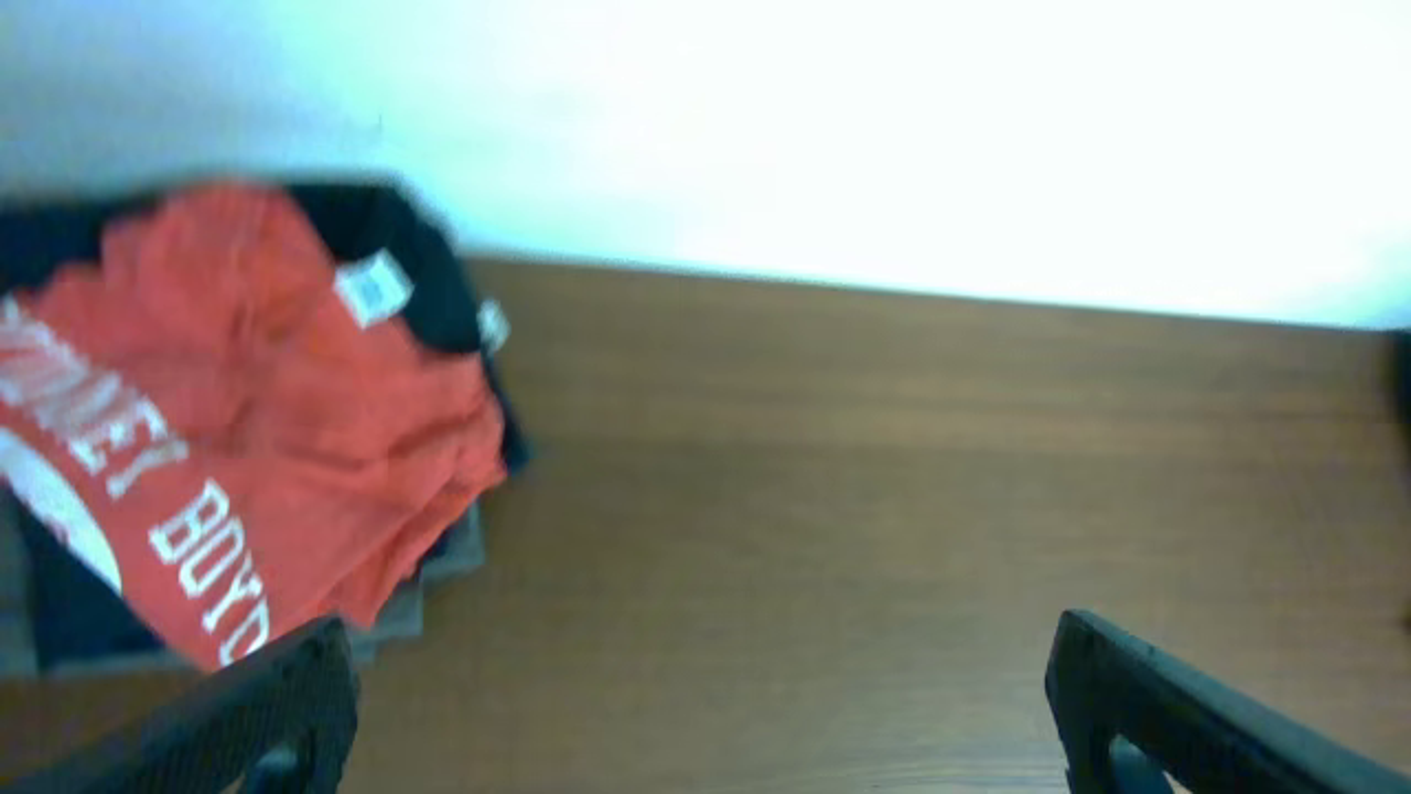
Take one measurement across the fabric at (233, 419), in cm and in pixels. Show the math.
Real size ≈ 27.6 cm
Endpoints: (68, 269), (404, 574)
Apparent size = √((404 - 68)² + (574 - 269)²) = 454 px
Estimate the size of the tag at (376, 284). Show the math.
Real size ≈ 4.1 cm
Endpoints: (346, 303), (401, 270)
Apparent size = √((401 - 346)² + (303 - 270)²) = 64 px
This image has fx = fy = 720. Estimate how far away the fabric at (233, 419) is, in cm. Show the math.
Distance = focal length × real size / apparent size = 720 × 27.6 / 454 = 43.8 cm
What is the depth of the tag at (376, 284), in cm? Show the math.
Distance = focal length × real size / apparent size = 720 × 4.1 / 64 = 46.1 cm
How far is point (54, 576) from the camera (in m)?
0.388
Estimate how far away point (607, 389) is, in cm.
55.4
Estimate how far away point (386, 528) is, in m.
0.419
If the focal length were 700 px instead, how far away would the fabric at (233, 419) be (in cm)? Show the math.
Distance = focal length × real size / apparent size = 700 × 27.6 / 454 = 42.6 cm
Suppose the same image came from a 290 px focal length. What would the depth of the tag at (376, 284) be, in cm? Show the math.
Distance = focal length × real size / apparent size = 290 × 4.1 / 64 = 18.6 cm
